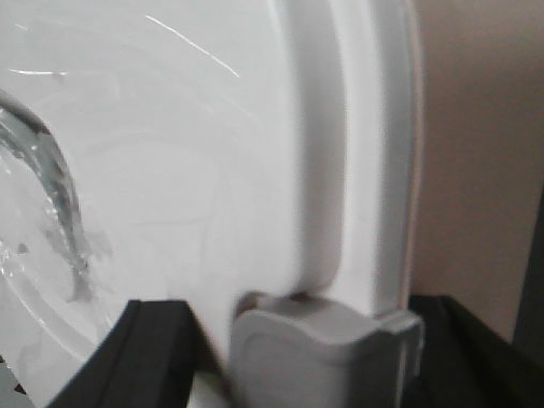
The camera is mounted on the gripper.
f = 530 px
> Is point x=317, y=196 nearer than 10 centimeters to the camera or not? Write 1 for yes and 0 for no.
1
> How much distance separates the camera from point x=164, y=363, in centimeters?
approximately 8.5 centimeters
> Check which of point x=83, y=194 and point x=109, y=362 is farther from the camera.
point x=83, y=194
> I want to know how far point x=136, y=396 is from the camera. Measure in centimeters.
approximately 7.8 centimeters
